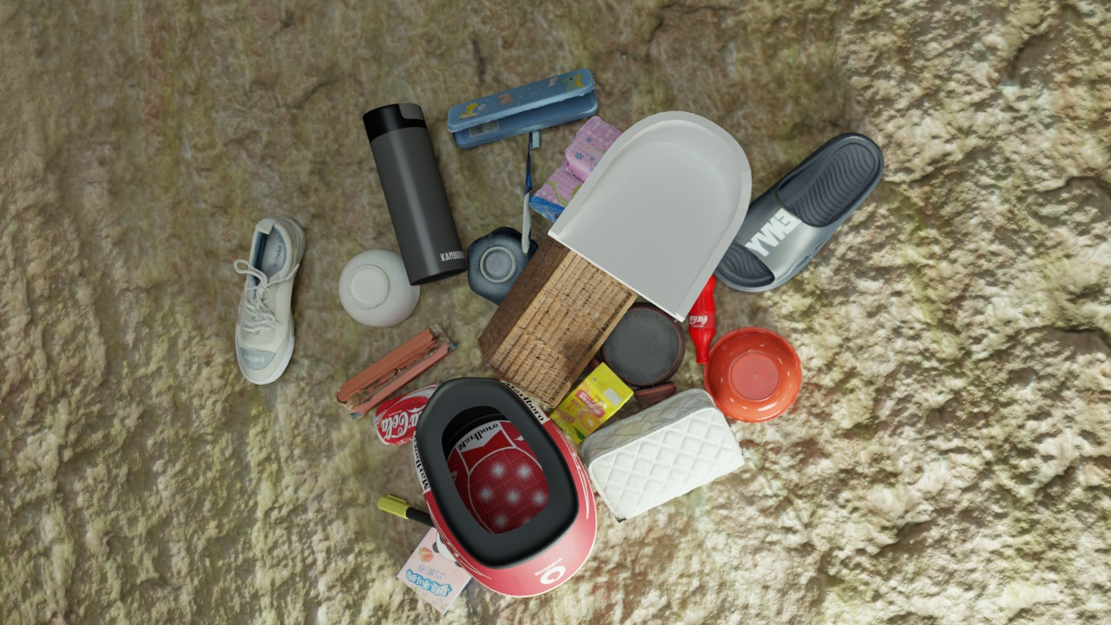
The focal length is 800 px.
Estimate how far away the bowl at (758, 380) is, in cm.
105.4
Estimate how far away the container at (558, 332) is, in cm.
103.9
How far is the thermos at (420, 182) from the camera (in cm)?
109.7
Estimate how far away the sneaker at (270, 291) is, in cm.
112.3
